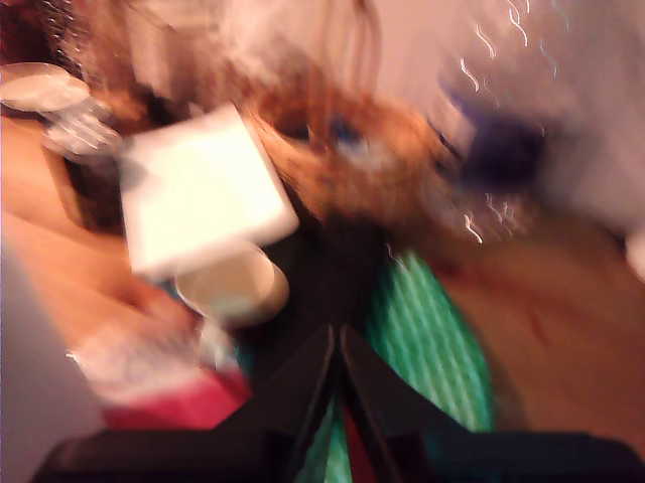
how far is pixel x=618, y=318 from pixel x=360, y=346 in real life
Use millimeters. 519
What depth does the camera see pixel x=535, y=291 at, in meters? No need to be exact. 0.54
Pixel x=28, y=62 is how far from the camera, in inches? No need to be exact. 31
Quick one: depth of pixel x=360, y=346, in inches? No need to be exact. 5
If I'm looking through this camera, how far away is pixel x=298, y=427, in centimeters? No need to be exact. 8
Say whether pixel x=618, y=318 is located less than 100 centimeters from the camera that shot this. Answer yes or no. Yes.
